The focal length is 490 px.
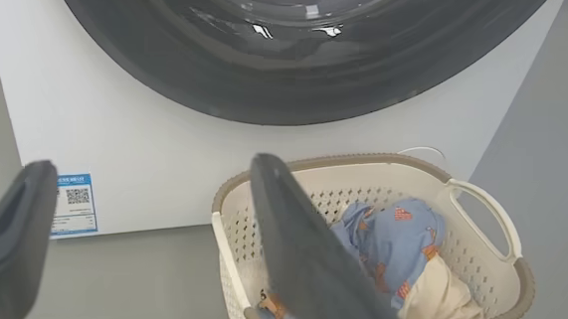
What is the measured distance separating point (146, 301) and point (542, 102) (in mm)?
790

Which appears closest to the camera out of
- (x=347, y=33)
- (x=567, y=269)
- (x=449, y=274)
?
(x=347, y=33)

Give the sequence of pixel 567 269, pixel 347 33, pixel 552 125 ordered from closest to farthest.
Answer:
1. pixel 347 33
2. pixel 567 269
3. pixel 552 125

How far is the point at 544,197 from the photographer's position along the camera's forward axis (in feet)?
2.651

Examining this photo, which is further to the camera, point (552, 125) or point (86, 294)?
point (552, 125)

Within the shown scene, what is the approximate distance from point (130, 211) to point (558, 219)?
1.899 feet

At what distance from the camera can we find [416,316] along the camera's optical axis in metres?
0.556

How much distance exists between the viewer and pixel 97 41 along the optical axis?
1.257 feet

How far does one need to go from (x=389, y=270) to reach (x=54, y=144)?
1.229 feet

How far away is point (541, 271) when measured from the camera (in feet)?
2.304

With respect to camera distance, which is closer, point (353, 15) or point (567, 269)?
point (353, 15)

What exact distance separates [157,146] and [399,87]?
0.251m

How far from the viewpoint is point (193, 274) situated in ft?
2.013

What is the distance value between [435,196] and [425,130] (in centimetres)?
7.7

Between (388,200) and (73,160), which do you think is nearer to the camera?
(73,160)

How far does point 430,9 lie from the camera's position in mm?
478

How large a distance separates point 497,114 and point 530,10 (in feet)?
0.624

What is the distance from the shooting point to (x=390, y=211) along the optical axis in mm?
609

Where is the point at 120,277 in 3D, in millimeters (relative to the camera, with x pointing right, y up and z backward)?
(-194, -144, -588)

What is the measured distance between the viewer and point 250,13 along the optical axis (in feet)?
1.510

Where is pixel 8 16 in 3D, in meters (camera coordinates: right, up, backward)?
(-0.230, 0.118, -0.368)

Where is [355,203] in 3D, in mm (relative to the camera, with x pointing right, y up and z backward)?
(82, -51, -647)

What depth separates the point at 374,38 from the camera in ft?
1.573
